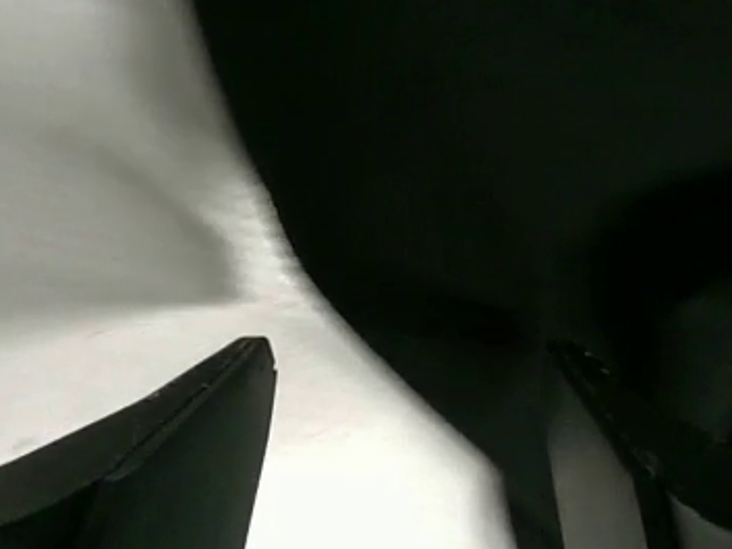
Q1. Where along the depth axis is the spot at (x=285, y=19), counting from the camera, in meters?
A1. Approx. 0.135 meters.

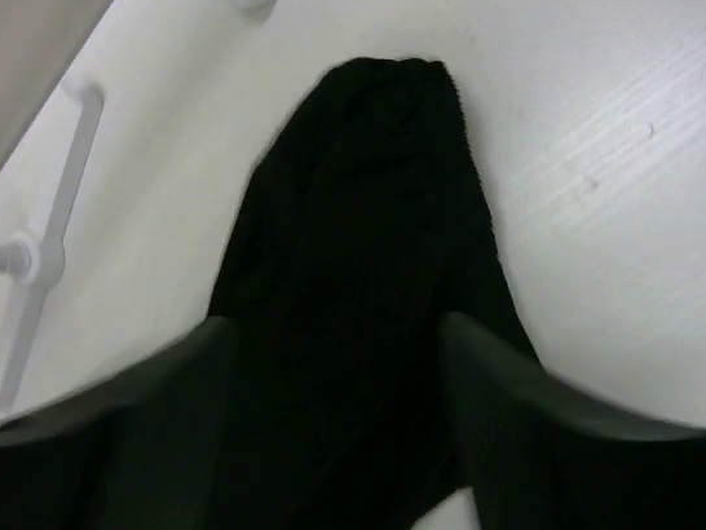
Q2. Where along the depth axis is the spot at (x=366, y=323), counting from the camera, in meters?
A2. Approx. 0.308 meters.

